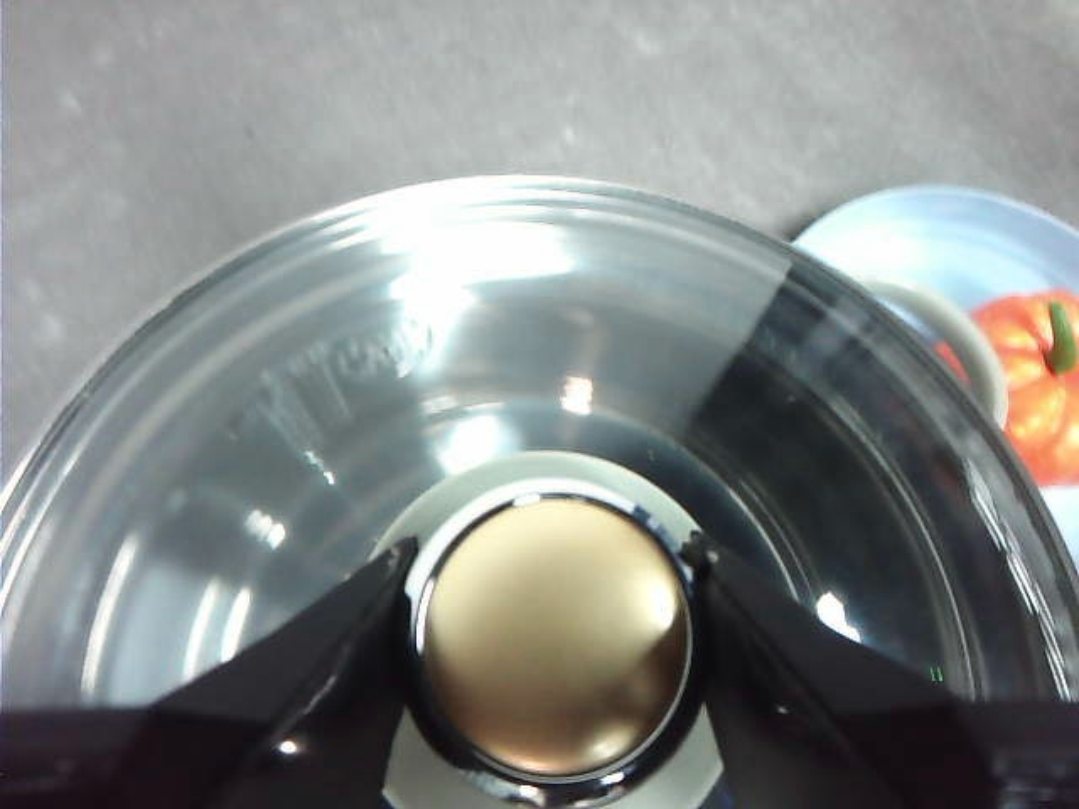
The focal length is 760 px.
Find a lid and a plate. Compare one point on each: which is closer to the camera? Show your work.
Lid: at (429, 332), depth ≈ 20.8 cm
Plate: at (975, 245), depth ≈ 38.0 cm
Depths: 20.8 < 38.0
Closer: lid
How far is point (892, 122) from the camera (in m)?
0.41
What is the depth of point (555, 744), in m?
0.10
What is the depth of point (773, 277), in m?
0.20
